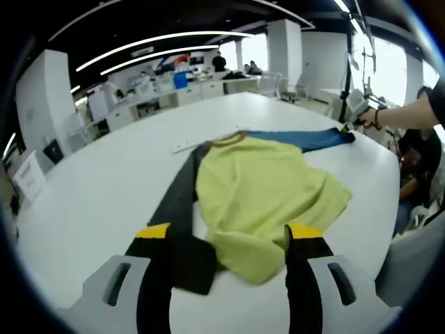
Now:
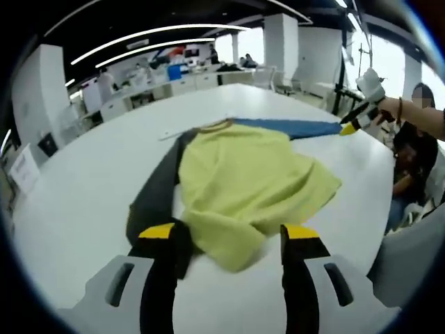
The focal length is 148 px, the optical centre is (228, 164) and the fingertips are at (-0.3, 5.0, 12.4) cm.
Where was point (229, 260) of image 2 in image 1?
[251, 275]
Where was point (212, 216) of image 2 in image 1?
[237, 236]
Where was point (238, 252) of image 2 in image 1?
[260, 267]
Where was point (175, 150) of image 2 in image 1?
[191, 165]
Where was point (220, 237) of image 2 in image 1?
[243, 255]
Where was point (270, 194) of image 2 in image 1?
[288, 210]
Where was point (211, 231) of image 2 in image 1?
[235, 249]
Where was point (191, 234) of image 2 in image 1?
[216, 253]
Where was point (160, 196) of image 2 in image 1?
[179, 213]
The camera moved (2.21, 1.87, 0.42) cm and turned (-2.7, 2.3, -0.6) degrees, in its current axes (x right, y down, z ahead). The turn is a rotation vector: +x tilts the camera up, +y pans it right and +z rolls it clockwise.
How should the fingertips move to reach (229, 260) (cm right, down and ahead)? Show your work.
Same point in image 1: (251, 275)
Lens distortion: too large to triangulate
Depth ≈ 15.6 cm
Right of the camera ≈ 0.2 cm
Down from the camera ≈ 11.9 cm
From the fingertips = (right, down, depth) - fingertips = (0.2, 11.9, 15.6) - (-0.3, 5.0, 12.4) = (0.5, 6.9, 3.2) cm
Between the fingers? no
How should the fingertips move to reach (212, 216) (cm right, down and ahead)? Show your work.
Same point in image 1: (237, 236)
Lens distortion: too large to triangulate
Depth ≈ 16.8 cm
Right of the camera ≈ -1.9 cm
Down from the camera ≈ 6.2 cm
From the fingertips = (right, down, depth) - fingertips = (-1.9, 6.2, 16.8) - (-0.3, 5.0, 12.4) = (-1.6, 1.2, 4.4) cm
Between the fingers? no
